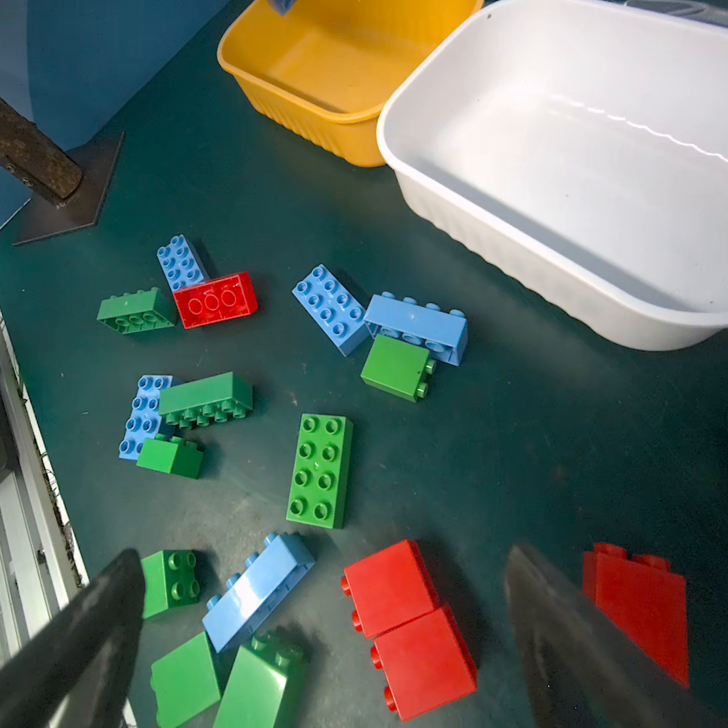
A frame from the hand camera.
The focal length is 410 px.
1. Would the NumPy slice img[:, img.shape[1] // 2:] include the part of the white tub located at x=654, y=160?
yes
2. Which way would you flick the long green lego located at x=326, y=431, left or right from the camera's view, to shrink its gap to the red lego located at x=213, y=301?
left
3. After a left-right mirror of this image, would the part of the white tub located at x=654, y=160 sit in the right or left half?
left
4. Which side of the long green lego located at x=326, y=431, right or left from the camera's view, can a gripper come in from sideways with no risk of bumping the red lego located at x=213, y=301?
right
